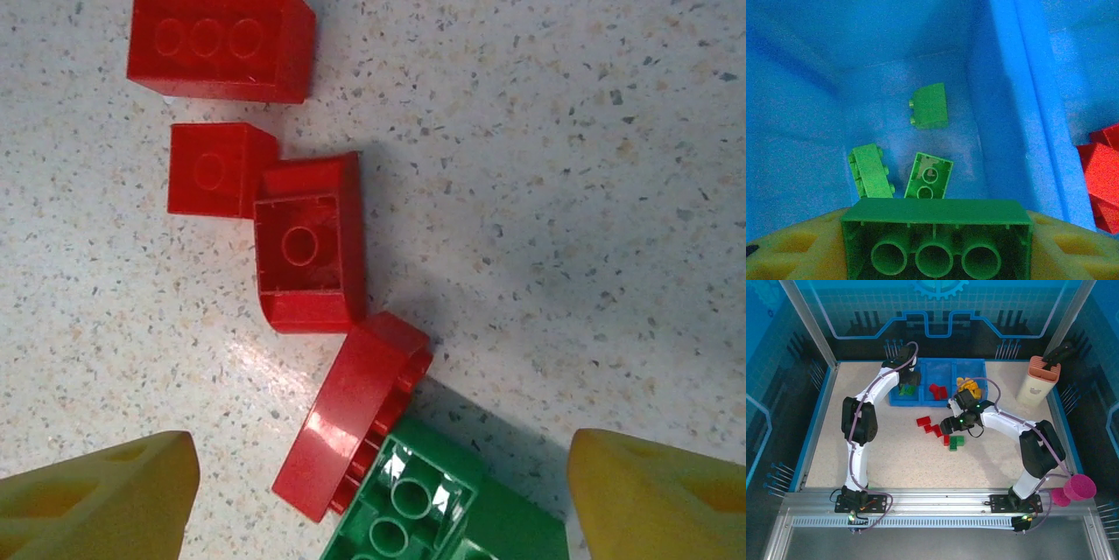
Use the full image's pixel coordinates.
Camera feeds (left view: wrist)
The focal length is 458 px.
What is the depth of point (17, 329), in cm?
22.4
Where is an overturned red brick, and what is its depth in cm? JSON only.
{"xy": [306, 246], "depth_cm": 15.2}
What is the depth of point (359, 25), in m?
0.160
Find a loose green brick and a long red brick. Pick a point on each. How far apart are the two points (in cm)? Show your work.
Loose green brick: at (409, 506), depth ~ 14.1 cm
Long red brick: at (221, 46), depth ~ 15.2 cm
Difference in the image plane ~ 16.2 cm
Depth difference = 15.2 - 14.1 = 1.1 cm
Total distance = sqrt(difference in the image plane**2 + depth difference**2) = sqrt(16.2**2 + 1.1**2) = 16.2 cm
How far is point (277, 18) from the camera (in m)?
0.145
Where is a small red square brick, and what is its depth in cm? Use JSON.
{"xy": [216, 167], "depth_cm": 15.7}
